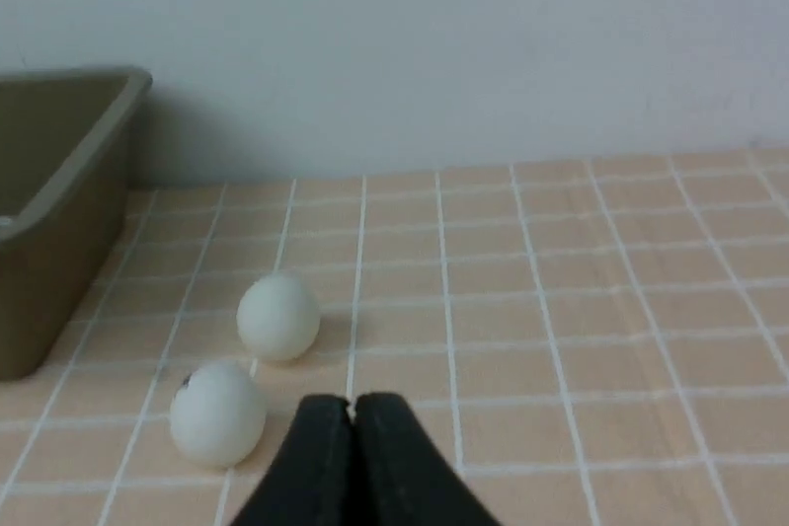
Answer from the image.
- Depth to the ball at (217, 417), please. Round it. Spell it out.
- Fourteen inches.
